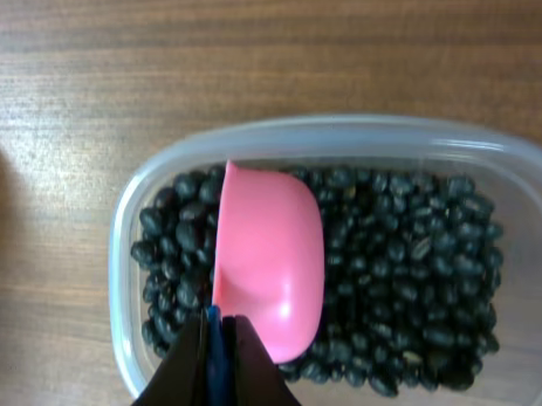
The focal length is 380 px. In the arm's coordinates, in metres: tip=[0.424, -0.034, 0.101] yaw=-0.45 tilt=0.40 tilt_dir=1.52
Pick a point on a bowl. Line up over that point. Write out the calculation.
Bowl: pixel (541, 370)
Where the gripper would land: (231, 300)
Error right in the image ≈ 0.141 m
Error up in the image ≈ -0.055 m
Image right, in the arm's axes = (cos(yaw), sin(yaw)) = (cos(-0.45), sin(-0.45)) = (0.900, -0.435)
Image up, in the arm's axes = (-sin(yaw), cos(yaw)) = (0.435, 0.900)
Move = error right × image right + error up × image up = 0.141 × (0.900, -0.435) + (-0.055) × (0.435, 0.900) = (0.103, -0.111) m
Target = tip + move = (0.424, -0.034) + (0.103, -0.111) = (0.527, -0.145) m
Distance to move = √(0.103² + (-0.111)²) = 0.151 m
Lined up already (within 0.02 m)? 0.151 ≥ 0.02, so no
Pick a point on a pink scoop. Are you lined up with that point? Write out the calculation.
Pink scoop: pixel (267, 287)
Where the gripper would land: (231, 300)
Error right in the image ≈ 0.010 m
Error up in the image ≈ 0.004 m
Image right, in the arm's axes = (cos(yaw), sin(yaw)) = (cos(-0.45), sin(-0.45)) = (0.900, -0.435)
Image up, in the arm's axes = (-sin(yaw), cos(yaw)) = (0.435, 0.900)
Move = error right × image right + error up × image up = 0.010 × (0.900, -0.435) + 0.004 × (0.435, 0.900) = (0.011, -0.001) m
Target = tip + move = (0.424, -0.034) + (0.011, -0.001) = (0.435, -0.035) m
Distance to move = √(0.011² + (-0.001)²) = 0.011 m
Lined up (within 0.02 m)? 0.011 < 0.02, so yes
